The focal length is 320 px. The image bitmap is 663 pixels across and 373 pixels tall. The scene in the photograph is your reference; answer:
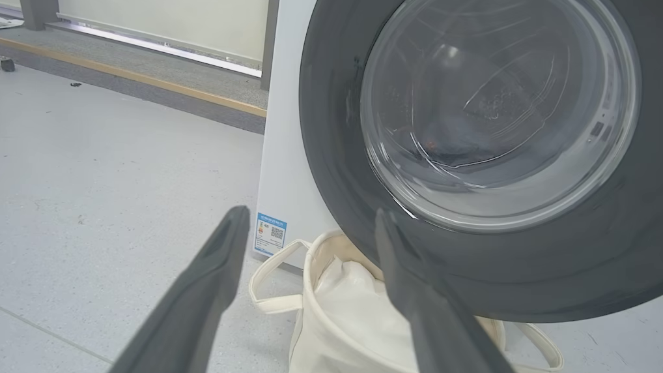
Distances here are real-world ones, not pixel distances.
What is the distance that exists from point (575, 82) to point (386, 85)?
24.1cm

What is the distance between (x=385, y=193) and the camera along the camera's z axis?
494 millimetres

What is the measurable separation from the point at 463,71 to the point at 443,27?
0.226ft

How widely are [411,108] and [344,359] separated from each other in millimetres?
359

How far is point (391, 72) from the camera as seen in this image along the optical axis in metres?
0.450

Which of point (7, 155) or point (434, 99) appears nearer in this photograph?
point (434, 99)

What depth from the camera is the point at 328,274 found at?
559mm

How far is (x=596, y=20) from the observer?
364 mm

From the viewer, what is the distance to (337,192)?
1.634 ft

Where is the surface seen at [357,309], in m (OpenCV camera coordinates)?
(0.043, 0.203, 0.530)

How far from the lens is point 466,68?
444mm

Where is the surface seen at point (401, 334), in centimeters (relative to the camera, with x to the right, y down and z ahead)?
(11.0, 23.3, 50.7)

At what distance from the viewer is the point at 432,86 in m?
0.466

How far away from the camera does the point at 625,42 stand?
1.183 feet

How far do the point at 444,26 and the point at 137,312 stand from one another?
25.56 inches

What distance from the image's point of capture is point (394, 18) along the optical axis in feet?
1.321

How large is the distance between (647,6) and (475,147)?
0.246 metres

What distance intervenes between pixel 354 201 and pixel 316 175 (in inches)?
2.82

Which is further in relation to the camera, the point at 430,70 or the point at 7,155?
the point at 7,155

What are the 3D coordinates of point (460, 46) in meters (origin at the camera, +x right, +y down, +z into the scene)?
(0.175, -0.190, 0.430)
